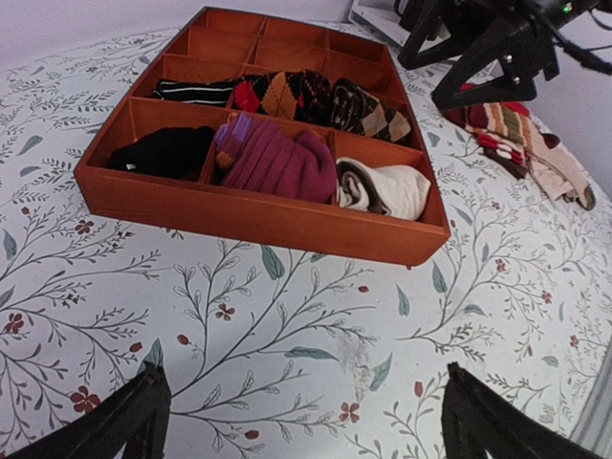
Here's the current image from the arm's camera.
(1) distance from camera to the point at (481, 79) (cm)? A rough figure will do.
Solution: I'd say 60cm.
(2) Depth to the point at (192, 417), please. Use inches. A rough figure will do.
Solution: 6in, roughly.
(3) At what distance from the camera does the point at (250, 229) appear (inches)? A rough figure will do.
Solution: Maybe 9in.
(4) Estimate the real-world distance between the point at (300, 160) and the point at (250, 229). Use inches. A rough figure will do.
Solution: Just about 2in.
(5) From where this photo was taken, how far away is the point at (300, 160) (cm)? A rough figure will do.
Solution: Close to 22cm.
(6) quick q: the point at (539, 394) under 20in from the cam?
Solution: yes
